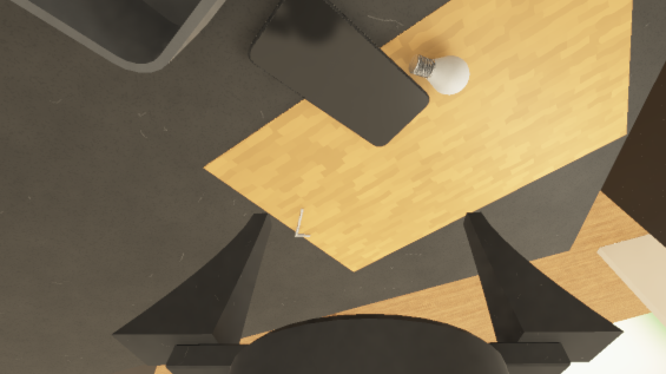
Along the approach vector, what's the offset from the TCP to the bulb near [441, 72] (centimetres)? Around 14.8cm.
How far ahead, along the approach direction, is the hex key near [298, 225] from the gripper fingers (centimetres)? Around 15.4cm.
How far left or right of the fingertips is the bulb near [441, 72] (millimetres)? Right by 63mm.
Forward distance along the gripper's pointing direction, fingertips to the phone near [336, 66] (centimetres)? Around 15.2cm.
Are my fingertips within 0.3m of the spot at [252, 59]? Yes.
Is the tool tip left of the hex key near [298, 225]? No.
